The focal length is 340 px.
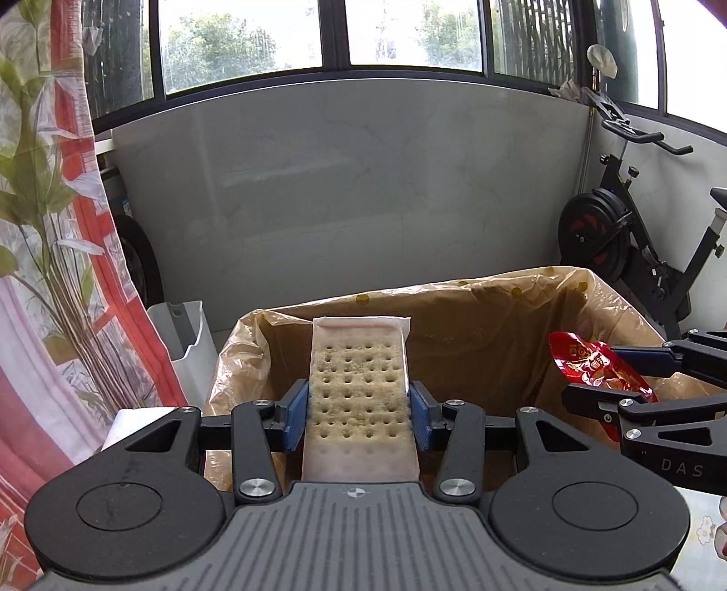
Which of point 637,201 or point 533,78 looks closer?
point 637,201

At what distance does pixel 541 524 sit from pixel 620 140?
5.426 feet

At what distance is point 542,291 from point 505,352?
66mm

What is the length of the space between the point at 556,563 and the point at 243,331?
0.758 ft

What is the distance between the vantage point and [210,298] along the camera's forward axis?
1378mm

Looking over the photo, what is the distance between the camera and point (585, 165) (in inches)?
57.33

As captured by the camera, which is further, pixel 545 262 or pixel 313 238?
pixel 545 262

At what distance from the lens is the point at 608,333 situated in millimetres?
219

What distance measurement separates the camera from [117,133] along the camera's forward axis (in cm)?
91.3

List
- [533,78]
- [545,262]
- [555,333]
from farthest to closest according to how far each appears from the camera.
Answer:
[545,262] → [533,78] → [555,333]

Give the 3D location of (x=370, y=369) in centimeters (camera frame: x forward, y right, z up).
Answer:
(14.6, 0.6, -2.7)

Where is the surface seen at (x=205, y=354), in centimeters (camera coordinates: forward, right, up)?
(92.0, -44.3, -13.7)

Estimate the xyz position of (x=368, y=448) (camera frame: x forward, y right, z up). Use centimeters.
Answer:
(12.0, 0.4, -5.2)

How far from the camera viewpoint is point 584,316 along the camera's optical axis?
0.248 metres

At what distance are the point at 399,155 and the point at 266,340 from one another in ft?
4.011

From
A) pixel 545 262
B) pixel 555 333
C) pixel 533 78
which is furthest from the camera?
pixel 545 262

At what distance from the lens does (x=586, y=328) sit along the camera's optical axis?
24.5cm

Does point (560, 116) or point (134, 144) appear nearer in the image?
point (134, 144)

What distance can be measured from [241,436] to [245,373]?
0.427 ft

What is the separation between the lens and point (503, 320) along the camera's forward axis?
0.281 meters

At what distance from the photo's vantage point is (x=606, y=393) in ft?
0.435

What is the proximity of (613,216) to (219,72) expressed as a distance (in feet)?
5.785

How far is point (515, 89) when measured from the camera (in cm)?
120.2
